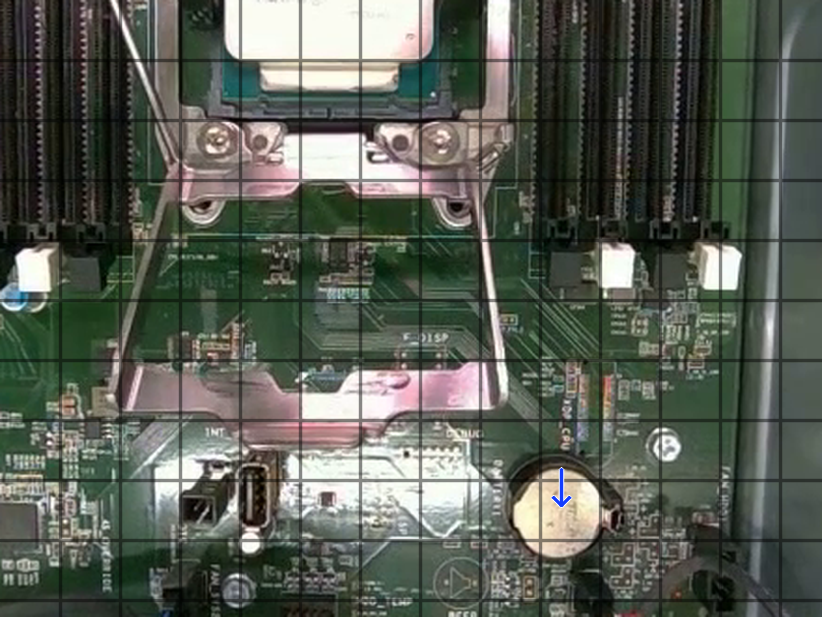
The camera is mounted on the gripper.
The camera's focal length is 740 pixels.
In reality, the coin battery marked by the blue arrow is 2.3 cm wide.
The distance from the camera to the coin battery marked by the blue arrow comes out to 16.0 cm.
